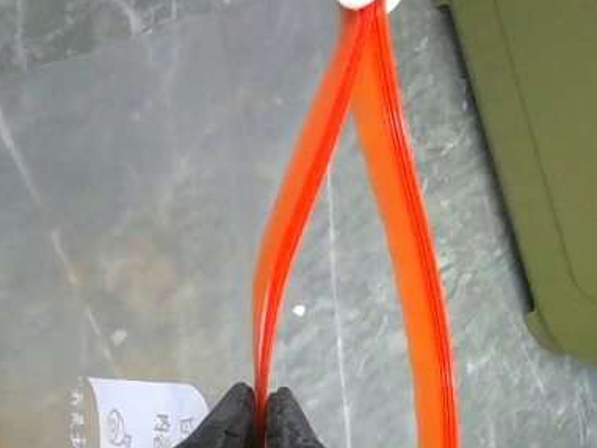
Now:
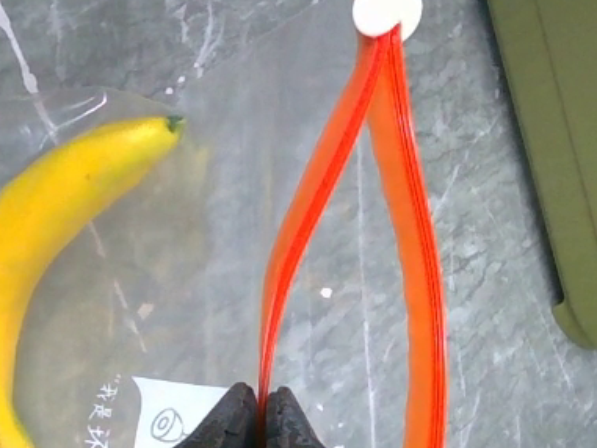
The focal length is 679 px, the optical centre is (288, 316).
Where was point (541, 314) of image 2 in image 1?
[513, 322]
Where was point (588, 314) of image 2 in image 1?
[558, 321]
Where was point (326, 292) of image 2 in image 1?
[300, 309]
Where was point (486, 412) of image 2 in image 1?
[461, 422]
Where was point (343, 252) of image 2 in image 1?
[316, 270]
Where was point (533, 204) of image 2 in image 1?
[502, 214]
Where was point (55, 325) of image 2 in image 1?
[28, 355]
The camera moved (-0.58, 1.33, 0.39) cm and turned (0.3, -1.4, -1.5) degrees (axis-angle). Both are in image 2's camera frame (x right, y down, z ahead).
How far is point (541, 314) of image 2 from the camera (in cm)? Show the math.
Same point in image 1: (513, 322)
Lens distortion: small
Without the rotation = (513, 322) rotated by (-0.3, 1.4, 1.5) degrees = (531, 332)
Disparity in y = 332 - 314 = 18 px
Pixels from centre = 332 - 316 = 16 px
Depth = (focal length * move down - pixels from centre * move ahead) / disparity = (679 * 1.33 - 16 * 0.39) / 18 = (903.07 - 6.24) / 18 = 896.83 / 18 = 49.8 cm
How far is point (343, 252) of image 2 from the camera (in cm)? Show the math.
Same point in image 1: (316, 270)
Lens distortion: small
Without the rotation = (316, 270) rotated by (-0.3, 1.4, 1.5) degrees = (334, 274)
Disparity in y = 274 - 252 = 22 px
Pixels from centre = 274 - 316 = -42 px
Depth = (focal length * move down - pixels from centre * move ahead) / disparity = (679 * 1.33 - (-42) * 0.39) / 22 = (903.07 - (-16.38)) / 22 = 919.45 / 22 = 41.8 cm
